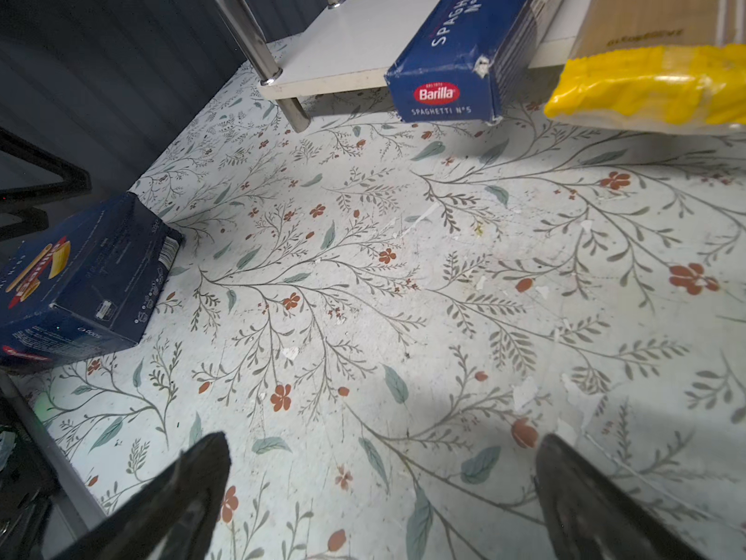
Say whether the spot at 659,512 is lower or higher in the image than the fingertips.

The spot at 659,512 is lower in the image.

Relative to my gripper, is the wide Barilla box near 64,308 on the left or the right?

It's left for the wide Barilla box near 64,308.

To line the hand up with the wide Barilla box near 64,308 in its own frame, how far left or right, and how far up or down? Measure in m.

Move 0.262 m left and 0.055 m down.

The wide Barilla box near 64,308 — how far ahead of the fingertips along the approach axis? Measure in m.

0.162 m along the approach axis.

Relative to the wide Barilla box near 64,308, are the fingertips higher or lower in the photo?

The fingertips are lower in the photo.

